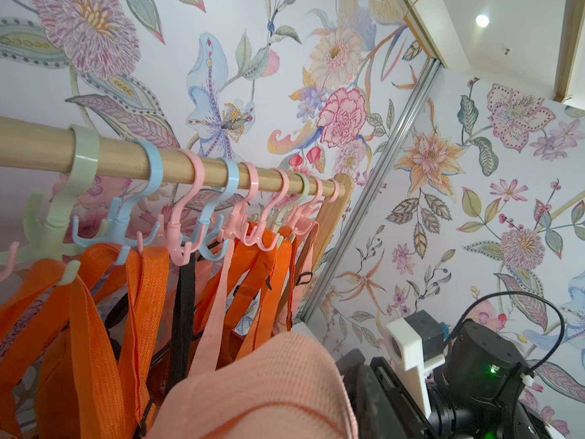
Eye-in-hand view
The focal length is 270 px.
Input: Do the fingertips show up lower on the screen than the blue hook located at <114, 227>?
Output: yes
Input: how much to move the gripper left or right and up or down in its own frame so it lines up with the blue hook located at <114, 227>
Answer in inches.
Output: left 8.0 inches, down 1.0 inches
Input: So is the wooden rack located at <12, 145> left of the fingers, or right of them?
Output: left
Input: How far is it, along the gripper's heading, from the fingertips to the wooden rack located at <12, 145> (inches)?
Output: 4.1 inches
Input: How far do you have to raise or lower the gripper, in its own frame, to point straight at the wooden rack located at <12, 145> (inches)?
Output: up 2.2 inches
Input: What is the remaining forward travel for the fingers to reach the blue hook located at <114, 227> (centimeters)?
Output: 16.4 centimeters
